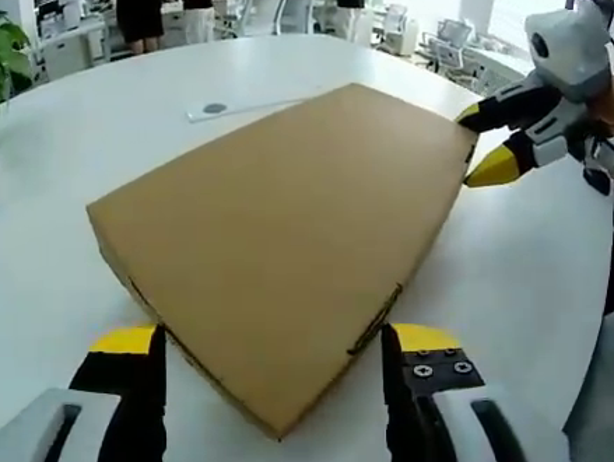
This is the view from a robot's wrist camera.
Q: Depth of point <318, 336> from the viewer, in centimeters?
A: About 10.5 centimeters
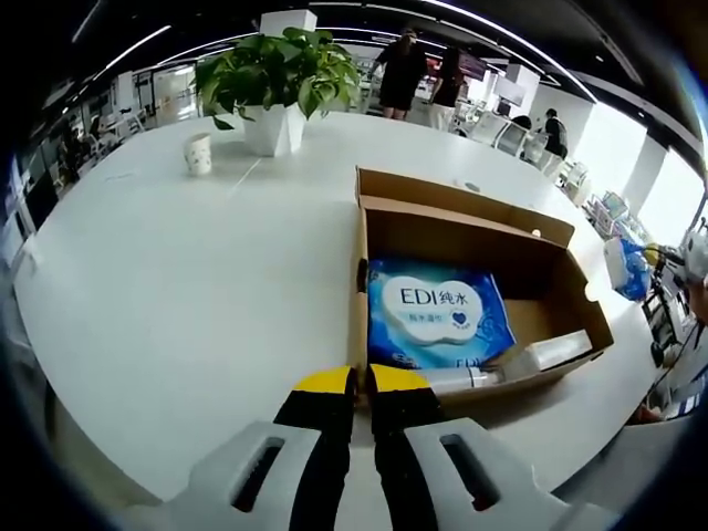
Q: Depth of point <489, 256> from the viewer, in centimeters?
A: About 24.3 centimeters
